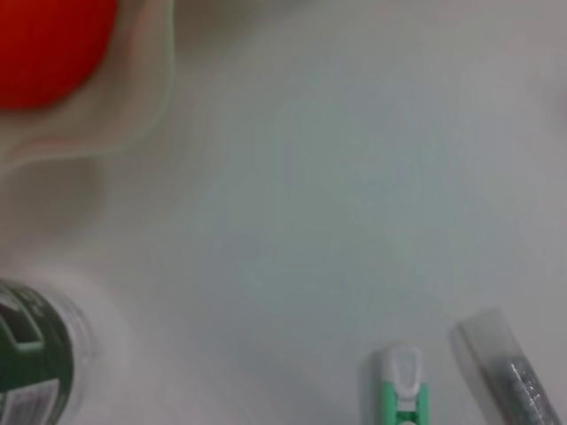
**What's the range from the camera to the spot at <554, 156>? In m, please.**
0.212 metres

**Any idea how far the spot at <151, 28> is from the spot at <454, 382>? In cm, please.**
16.4 centimetres

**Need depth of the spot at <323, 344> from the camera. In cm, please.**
19.9 centimetres

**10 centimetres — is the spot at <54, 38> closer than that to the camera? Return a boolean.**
false

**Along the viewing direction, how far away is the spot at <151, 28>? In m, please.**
0.184 metres

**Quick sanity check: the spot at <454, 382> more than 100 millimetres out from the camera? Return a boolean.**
true

